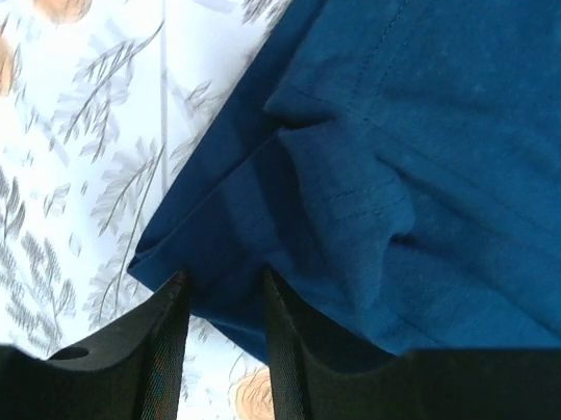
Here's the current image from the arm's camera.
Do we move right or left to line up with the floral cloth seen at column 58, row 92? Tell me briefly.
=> Left, as far as I can tell.
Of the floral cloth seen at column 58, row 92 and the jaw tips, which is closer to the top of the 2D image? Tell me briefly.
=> The floral cloth seen at column 58, row 92 is closer to the top edge than the jaw tips.
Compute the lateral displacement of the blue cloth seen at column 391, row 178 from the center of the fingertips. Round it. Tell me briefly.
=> Around 2 inches to the right.
